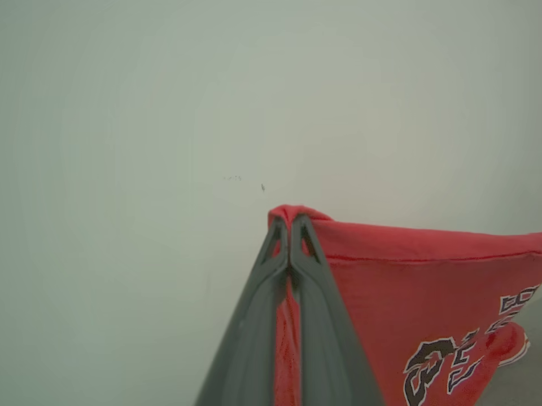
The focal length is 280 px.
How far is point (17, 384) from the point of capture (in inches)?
10.51

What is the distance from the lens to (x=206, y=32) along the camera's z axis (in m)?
0.323

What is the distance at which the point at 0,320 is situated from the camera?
0.252 metres

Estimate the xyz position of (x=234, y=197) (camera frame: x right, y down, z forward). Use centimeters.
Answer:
(-4.1, -0.6, 30.5)

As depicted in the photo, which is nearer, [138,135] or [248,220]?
[138,135]

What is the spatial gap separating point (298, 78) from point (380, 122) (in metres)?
0.145

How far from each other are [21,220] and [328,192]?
12.27 inches

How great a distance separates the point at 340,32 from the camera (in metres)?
0.395

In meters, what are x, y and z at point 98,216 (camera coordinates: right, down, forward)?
(-0.163, 0.013, 0.263)

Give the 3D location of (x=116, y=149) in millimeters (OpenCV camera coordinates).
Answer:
(-144, -49, 257)

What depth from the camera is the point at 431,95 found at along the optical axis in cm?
46.8

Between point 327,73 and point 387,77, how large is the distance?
4.59 inches

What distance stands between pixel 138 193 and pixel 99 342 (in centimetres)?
16.2

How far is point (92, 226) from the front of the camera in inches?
10.38

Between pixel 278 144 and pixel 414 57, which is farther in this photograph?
pixel 414 57

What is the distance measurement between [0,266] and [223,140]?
23.1cm

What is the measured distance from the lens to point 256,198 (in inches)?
12.38

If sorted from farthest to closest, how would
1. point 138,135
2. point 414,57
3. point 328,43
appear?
1. point 414,57
2. point 328,43
3. point 138,135

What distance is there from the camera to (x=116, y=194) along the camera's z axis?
0.870 ft

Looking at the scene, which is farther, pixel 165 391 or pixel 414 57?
pixel 414 57

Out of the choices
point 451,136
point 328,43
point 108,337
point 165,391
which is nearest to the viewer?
point 108,337

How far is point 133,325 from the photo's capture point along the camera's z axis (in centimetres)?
29.6

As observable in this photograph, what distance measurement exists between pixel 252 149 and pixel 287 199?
73 mm
